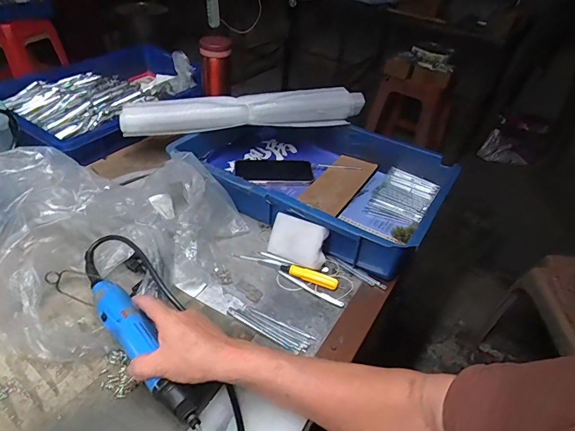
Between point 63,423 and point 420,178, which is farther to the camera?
point 420,178

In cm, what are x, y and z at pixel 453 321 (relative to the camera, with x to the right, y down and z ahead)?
(51.6, 32.8, 118.5)

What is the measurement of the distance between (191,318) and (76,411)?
147mm

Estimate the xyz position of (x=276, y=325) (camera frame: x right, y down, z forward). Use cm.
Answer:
(-1.3, 13.5, 47.0)

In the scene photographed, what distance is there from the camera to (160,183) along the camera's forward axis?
0.59 meters

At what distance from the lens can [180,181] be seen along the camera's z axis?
527mm

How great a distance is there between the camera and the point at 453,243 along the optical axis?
4.326 ft

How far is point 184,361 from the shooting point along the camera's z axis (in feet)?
1.16

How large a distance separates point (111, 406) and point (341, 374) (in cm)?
23.8

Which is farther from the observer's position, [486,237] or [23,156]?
[486,237]

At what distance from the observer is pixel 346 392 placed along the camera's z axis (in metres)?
0.34

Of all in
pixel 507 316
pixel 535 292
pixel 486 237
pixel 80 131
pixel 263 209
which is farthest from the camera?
pixel 486 237

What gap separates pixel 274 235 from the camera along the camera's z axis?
22.02 inches

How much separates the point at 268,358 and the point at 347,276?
0.703ft

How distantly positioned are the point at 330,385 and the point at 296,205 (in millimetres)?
255

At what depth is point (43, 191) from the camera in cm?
46.4

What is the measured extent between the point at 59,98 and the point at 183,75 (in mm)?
241

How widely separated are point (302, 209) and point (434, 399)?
0.29 metres

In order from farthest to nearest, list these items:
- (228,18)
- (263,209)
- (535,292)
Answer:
(228,18), (535,292), (263,209)

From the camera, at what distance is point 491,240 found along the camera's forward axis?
1.27 metres

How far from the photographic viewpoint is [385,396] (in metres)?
0.33

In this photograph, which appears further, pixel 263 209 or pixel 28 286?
pixel 263 209

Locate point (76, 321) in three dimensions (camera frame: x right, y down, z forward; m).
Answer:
(-0.256, 0.129, 0.462)
